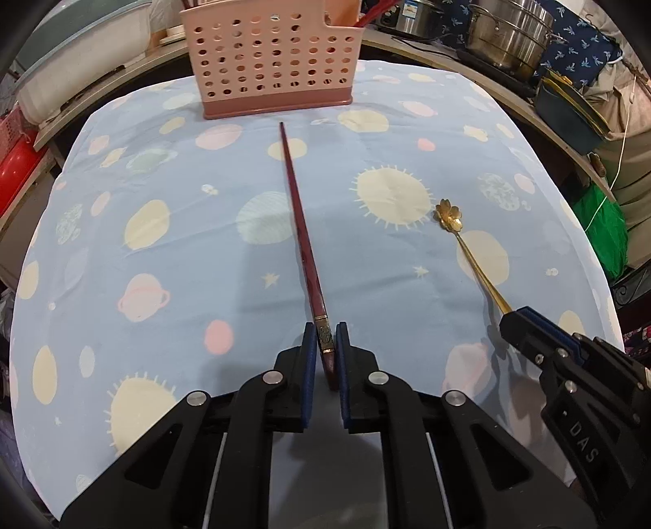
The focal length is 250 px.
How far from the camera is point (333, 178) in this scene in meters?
0.19

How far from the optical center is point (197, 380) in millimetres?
113

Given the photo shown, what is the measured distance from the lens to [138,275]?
0.459ft

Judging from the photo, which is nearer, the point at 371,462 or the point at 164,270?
the point at 371,462

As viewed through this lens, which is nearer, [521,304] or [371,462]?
[371,462]

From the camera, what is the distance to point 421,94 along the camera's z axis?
0.944 ft

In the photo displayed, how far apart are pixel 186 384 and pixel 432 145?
0.29 meters

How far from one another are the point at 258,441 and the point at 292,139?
0.758 ft

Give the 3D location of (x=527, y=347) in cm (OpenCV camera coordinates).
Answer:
(11.3, 4.7, 10.1)

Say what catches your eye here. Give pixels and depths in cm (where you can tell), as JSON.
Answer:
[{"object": "blue planet-print tablecloth", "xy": [162, 285], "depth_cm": 13.9}, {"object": "green bag", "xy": [601, 227]}, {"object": "pink perforated utensil holder", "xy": [272, 61], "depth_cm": 19.1}, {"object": "pale basin", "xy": [81, 53]}, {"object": "dark tray", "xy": [570, 101]}, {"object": "dark red chopstick", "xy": [301, 227], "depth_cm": 16.3}]

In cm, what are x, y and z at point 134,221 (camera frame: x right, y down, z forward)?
(-15.8, -3.6, 16.1)

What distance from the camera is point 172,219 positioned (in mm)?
164

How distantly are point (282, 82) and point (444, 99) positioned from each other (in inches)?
9.54

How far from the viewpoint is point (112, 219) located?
16.1cm

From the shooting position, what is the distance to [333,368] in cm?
12.2

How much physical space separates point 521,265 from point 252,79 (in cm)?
31.3

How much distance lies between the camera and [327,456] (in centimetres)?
9.9

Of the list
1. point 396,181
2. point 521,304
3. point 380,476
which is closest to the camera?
point 380,476
